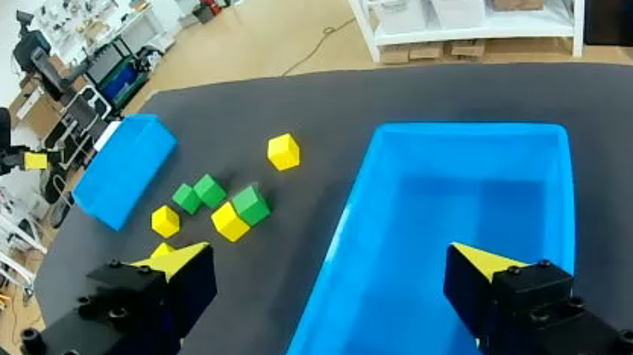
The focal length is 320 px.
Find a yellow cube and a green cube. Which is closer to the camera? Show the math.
Yellow cube: at (281, 147), depth ≈ 39.7 cm
Green cube: at (251, 207), depth ≈ 35.3 cm
Compare the depths: 35.3 < 39.7
Closer to the camera: green cube
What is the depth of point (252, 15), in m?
3.258
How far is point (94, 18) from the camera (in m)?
3.201
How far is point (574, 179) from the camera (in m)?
0.246
